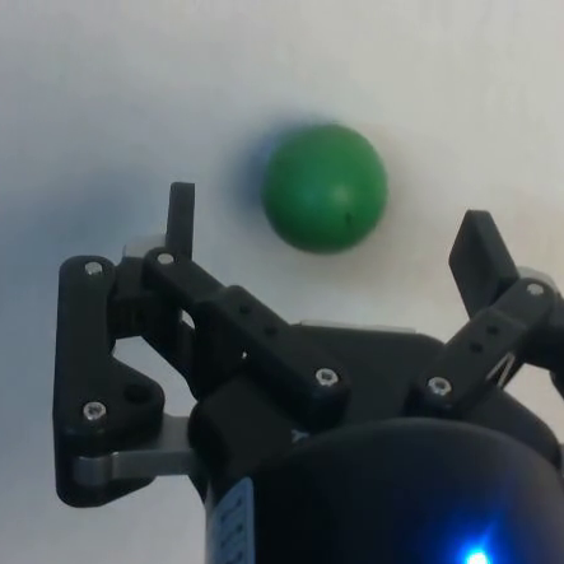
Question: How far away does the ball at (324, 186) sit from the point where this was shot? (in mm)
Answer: 247 mm.

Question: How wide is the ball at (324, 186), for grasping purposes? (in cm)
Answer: 4.2 cm.

